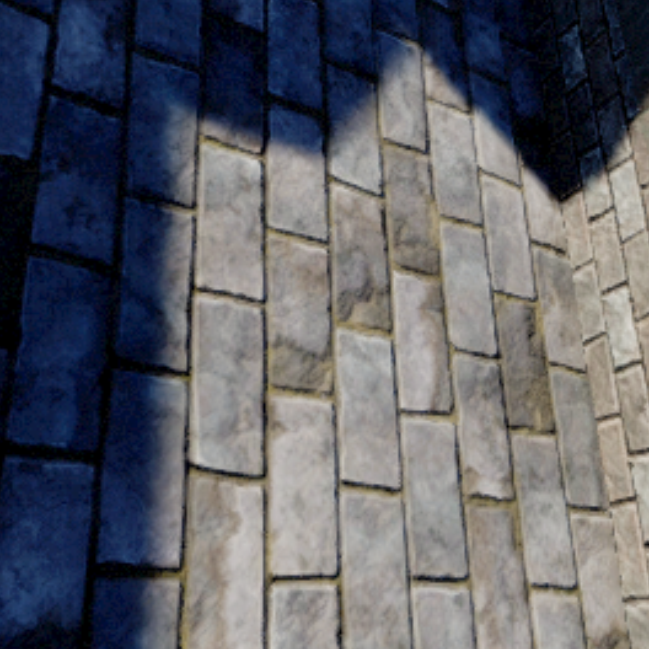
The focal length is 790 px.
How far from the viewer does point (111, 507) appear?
228 cm

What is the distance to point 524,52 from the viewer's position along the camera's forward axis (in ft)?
14.3

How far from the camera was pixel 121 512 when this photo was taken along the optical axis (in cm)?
229

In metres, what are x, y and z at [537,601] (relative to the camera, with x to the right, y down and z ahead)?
(0.82, 1.07, 3.00)

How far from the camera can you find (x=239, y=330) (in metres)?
2.74

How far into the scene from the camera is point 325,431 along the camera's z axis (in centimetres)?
277

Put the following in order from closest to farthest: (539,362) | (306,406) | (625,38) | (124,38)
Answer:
(306,406)
(124,38)
(539,362)
(625,38)

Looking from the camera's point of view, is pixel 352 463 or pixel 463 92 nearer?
pixel 352 463

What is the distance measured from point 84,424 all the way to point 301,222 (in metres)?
1.19

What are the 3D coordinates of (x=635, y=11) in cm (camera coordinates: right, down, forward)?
(147, -147, 383)

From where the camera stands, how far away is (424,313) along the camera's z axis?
3253 mm

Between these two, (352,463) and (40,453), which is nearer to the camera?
(40,453)

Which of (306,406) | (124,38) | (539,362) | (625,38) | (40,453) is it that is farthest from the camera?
(625,38)

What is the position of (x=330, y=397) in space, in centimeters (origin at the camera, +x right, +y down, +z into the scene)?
(2, 27, 287)

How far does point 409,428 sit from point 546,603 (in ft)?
2.86

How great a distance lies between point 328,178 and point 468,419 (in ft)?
3.73

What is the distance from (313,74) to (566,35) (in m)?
1.60

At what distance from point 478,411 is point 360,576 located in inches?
35.9

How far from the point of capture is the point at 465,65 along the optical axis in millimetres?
4065

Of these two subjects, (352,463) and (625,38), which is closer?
(352,463)

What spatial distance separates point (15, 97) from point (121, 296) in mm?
759

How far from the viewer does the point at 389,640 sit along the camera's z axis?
258 centimetres

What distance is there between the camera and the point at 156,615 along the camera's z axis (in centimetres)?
223
